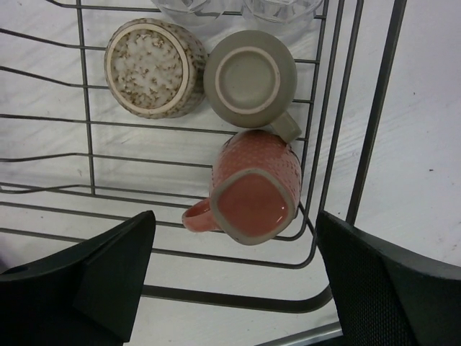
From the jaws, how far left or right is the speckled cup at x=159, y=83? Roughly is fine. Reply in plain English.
The lateral shift required before the jaws line up with the speckled cup at x=159, y=83 is 5 cm left.
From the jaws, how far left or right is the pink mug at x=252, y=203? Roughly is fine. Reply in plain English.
The lateral shift required before the jaws line up with the pink mug at x=252, y=203 is 1 cm right.
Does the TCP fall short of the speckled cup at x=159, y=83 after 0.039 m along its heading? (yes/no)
Yes.
